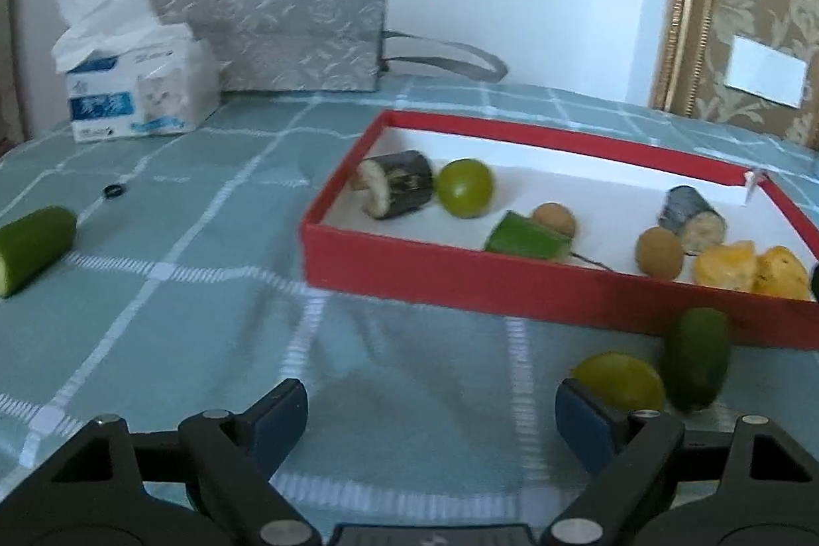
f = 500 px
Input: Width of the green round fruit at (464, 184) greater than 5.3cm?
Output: No.
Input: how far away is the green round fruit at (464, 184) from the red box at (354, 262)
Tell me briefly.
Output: 9.0cm
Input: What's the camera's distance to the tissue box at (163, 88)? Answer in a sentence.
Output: The camera is 36.3cm from the tissue box at (163, 88).
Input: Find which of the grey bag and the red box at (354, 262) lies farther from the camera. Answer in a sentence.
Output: The grey bag is further away.
